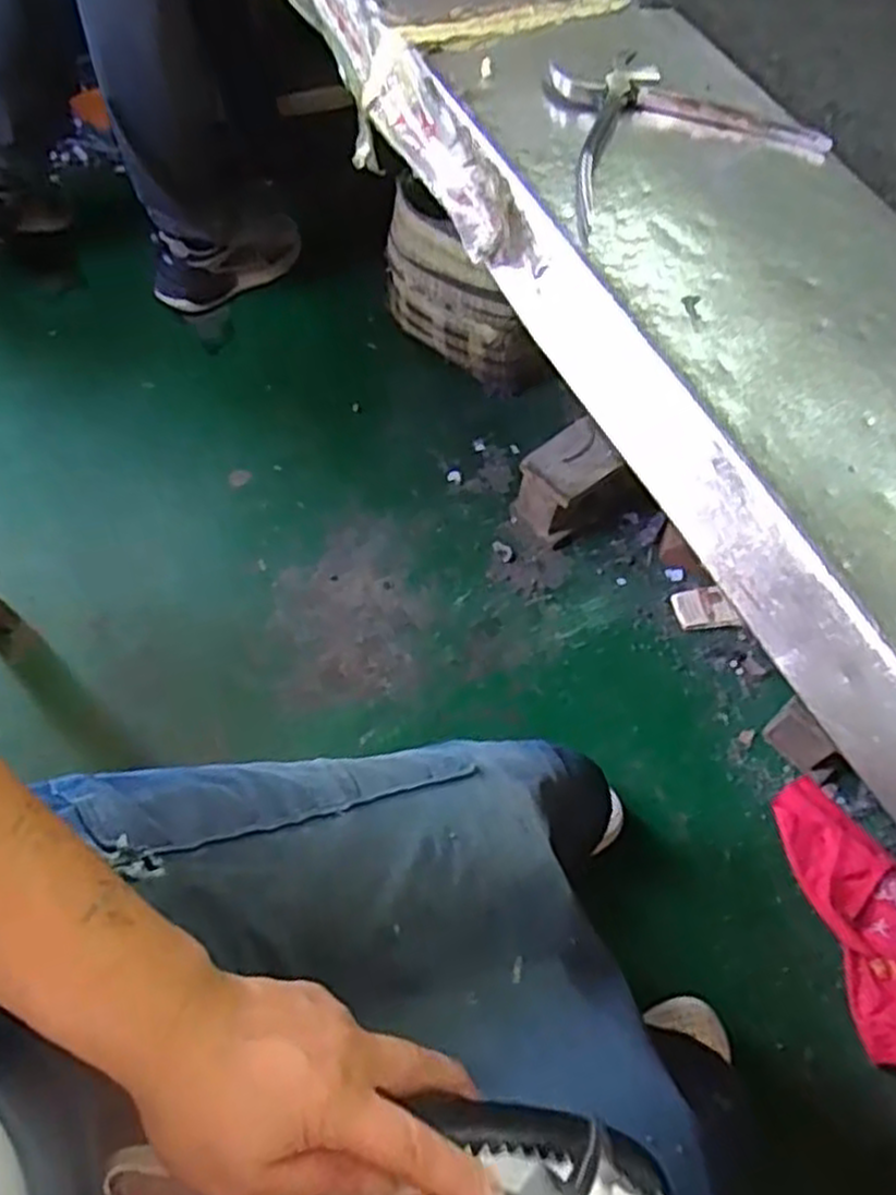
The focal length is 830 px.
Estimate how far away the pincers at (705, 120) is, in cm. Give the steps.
Edge pixels: (579, 153), (831, 151)
True span ≈ 16.8 cm
Span in pixels = √((831 - 579)² + (153 - 151)²) = 252 px
Distance from the camera = focal length × true span / span in pixels = 830 × 16.8 / 252 = 55.3 cm
